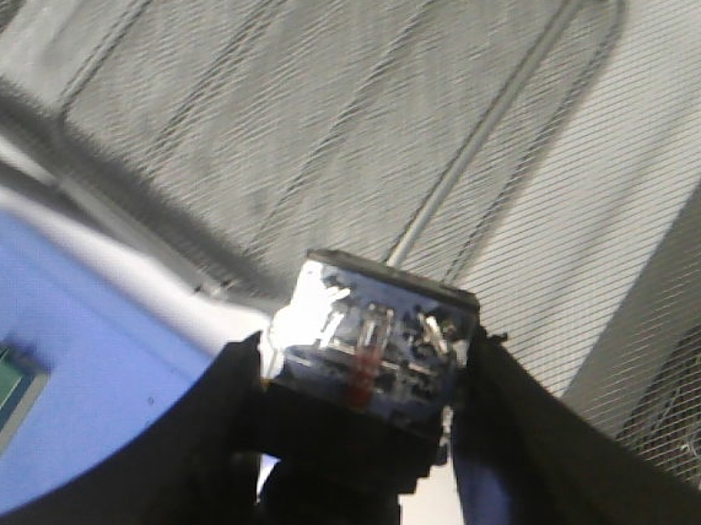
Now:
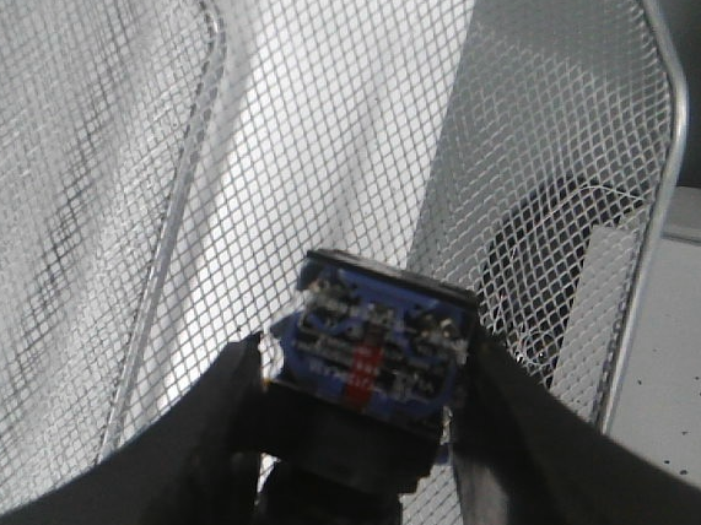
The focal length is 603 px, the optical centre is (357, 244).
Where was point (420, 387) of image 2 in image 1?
moved
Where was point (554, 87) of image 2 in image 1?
out of view
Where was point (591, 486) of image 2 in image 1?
on the gripper
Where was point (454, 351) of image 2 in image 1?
moved
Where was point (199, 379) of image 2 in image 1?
on the gripper
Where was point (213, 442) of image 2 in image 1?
on the gripper
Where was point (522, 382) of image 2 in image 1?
on the gripper
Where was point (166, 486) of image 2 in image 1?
on the gripper
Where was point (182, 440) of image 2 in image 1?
on the gripper
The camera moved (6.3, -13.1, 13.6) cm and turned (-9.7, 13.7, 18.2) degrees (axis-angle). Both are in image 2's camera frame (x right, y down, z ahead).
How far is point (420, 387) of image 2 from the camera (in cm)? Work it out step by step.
Same point in image 1: it moved, so can't triangulate
Depth by eye ≈ 10.4 cm
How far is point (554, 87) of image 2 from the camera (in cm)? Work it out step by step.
Same point in image 1: out of view, so can't triangulate
Depth by eye ≈ 26.4 cm
